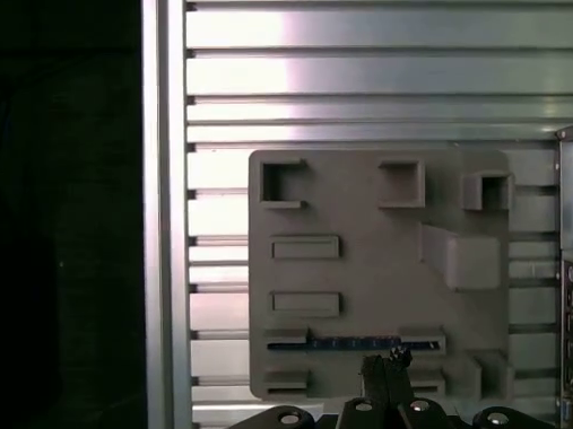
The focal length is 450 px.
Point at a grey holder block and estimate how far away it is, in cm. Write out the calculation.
Pixel: (465, 261)
Endpoints: (459, 236), (459, 290)
Size in the image = 290 − 236 = 54 px
Real size ≈ 2.9 cm
Distance from the camera = focal length × real size / size in the image = 450 × 2.9 / 54 = 24.2 cm
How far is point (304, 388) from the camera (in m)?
0.356
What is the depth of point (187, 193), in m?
0.380
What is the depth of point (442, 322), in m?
0.377
